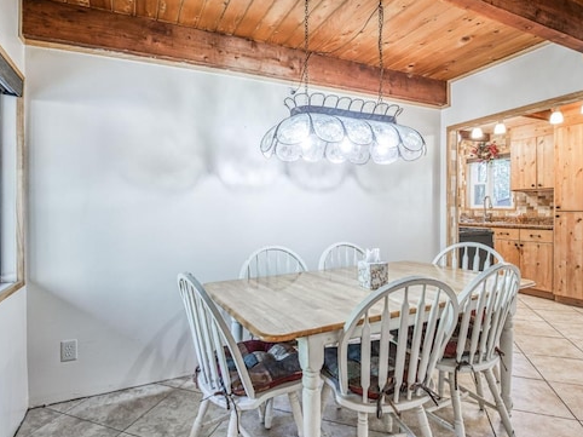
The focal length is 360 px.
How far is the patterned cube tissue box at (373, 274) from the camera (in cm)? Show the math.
Edges: (357, 275), (388, 275)
Real size: about 15.9 cm
Apparent size = 388 - 357 = 31 px
Distance = focal length * real size / apparent size = 360 * 15.9 / 31 = 184.6 cm
